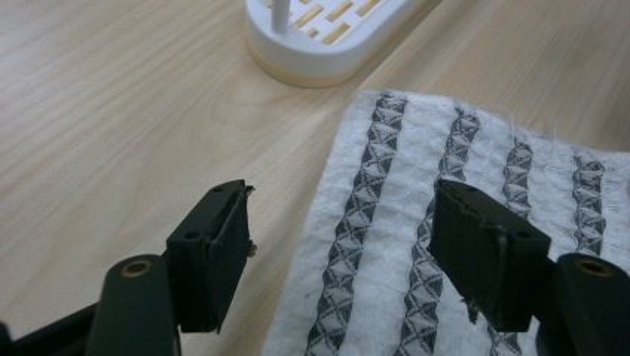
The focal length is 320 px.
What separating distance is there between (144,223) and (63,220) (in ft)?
0.105

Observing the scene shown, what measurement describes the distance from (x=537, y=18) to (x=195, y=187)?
0.783 ft

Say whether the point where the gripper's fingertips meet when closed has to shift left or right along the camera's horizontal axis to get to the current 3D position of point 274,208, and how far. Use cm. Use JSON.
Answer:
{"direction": "left", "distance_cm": 2.7}

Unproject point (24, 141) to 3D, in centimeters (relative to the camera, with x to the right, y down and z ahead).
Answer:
(-12.8, -1.6, 14.1)

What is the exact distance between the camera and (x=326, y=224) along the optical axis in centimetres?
14.0

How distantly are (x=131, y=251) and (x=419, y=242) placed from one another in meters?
0.118

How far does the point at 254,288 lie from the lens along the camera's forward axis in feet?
0.418

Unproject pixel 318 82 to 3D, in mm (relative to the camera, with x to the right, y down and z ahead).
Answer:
(2, -49, 165)

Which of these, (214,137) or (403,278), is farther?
(214,137)

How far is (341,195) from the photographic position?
0.145m

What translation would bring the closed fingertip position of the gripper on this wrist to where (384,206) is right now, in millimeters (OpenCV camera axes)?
(21, 5, 30)

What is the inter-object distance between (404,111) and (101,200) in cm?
14.1

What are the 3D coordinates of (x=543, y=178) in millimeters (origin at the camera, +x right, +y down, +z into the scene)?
(109, 0, 153)

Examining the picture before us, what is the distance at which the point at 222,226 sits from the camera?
0.077m

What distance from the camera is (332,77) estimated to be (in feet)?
0.539

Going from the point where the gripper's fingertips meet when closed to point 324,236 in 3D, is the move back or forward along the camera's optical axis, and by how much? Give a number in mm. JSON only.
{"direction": "forward", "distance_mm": 25}

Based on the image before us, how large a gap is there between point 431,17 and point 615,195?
5.44 inches

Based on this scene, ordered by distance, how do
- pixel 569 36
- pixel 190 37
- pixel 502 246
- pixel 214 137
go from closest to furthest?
pixel 502 246 → pixel 214 137 → pixel 190 37 → pixel 569 36

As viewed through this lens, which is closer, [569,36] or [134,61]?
[134,61]

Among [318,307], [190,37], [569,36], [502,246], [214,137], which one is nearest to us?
[502,246]

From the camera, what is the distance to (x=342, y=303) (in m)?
0.126

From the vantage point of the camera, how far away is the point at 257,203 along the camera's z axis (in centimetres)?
14.1

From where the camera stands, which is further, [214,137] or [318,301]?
[214,137]

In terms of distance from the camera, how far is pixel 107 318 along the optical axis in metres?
0.053

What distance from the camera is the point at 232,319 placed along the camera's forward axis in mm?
122

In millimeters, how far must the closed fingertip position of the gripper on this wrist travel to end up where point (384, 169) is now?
41

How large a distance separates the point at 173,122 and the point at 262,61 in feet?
0.176
